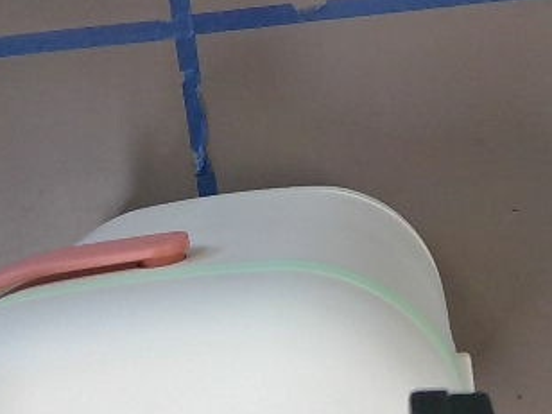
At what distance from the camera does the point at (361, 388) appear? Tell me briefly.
9.7 in, roughly.
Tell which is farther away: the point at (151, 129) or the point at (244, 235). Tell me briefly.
the point at (151, 129)
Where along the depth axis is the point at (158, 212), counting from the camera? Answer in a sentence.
It's about 15.6 in away.
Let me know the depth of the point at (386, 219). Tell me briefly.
Approximately 14.3 in.
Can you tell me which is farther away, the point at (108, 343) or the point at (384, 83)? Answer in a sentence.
The point at (384, 83) is farther.
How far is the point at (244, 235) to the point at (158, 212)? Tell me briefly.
roughly 3.6 in
